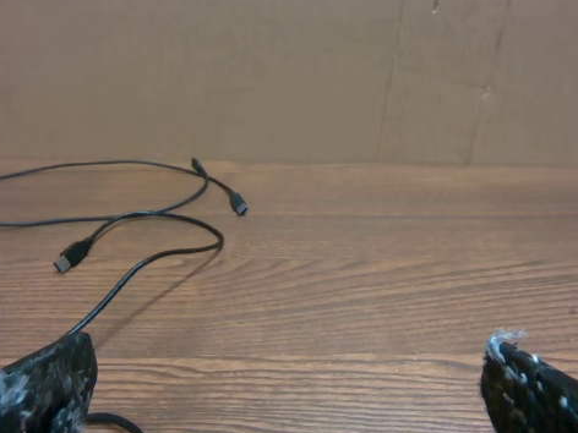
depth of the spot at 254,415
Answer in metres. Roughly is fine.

0.26 m

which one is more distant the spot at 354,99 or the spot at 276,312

the spot at 354,99

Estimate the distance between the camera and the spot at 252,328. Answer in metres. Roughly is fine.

0.32 m

